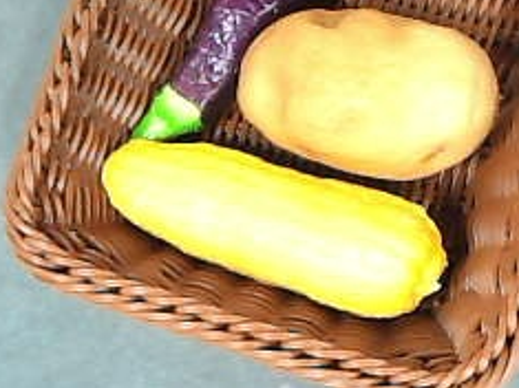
1. To put the potato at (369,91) at the corn, which way in the frame must it move? Answer with up or down.
down
2. Check this for me: is the corn wider than 2.3 cm?
yep
3. In which horizontal direction must the corn be translated to be centred in the frame?
left
